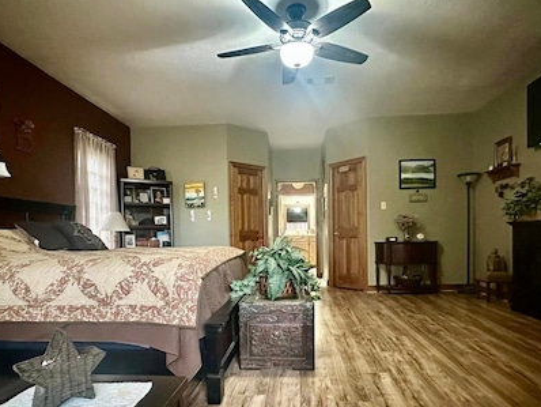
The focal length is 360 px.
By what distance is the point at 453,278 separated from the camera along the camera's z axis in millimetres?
5272

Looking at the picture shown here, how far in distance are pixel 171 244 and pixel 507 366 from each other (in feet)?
14.9

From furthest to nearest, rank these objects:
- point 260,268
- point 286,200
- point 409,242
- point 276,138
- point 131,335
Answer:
1. point 286,200
2. point 276,138
3. point 409,242
4. point 260,268
5. point 131,335

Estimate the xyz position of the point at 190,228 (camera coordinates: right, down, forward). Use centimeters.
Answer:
(-127, 42, 577)

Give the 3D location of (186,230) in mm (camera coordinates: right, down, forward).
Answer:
(-1334, 469, 5775)

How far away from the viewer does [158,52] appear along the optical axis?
358 cm

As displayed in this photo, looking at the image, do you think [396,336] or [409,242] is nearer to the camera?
[396,336]

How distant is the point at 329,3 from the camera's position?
2.86 metres

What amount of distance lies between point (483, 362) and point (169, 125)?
5260 millimetres

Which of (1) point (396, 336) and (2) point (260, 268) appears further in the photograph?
(1) point (396, 336)

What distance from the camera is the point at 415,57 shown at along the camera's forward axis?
3710 millimetres

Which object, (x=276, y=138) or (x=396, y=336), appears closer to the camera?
(x=396, y=336)

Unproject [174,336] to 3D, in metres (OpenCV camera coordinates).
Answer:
(-0.50, 0.70, 1.81)

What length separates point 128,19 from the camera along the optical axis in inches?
120

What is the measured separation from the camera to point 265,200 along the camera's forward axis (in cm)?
644

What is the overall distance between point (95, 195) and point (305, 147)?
4.41 meters

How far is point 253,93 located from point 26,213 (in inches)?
111

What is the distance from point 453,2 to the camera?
282 cm

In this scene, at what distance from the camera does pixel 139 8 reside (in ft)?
9.55

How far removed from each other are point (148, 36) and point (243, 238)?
11.2 feet

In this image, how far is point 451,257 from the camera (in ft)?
17.4

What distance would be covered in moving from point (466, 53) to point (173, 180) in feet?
14.0

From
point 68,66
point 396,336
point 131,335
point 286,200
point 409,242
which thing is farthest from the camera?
point 286,200
